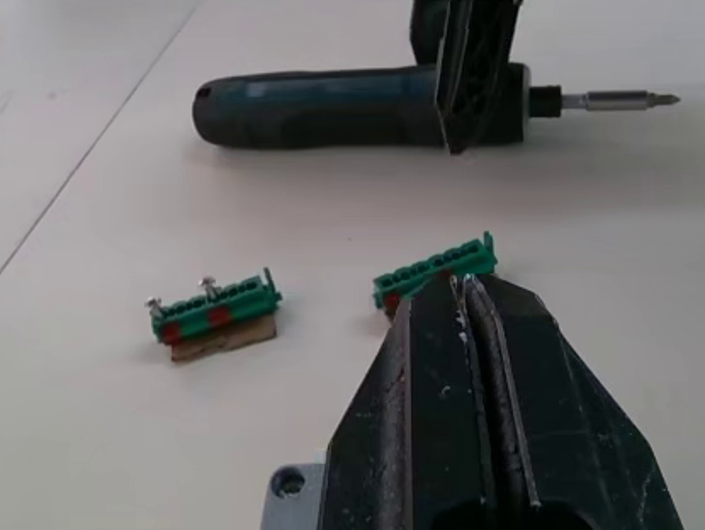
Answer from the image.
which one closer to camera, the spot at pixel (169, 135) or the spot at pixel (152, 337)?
spot at pixel (152, 337)
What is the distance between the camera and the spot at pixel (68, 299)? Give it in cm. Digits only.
29.5
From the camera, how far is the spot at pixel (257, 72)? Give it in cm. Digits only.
42.3
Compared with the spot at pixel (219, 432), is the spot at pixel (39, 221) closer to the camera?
no
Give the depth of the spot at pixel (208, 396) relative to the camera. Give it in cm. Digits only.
24.3
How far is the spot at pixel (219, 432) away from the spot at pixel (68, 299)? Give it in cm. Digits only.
10.8
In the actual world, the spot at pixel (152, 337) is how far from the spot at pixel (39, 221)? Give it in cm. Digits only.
12.0
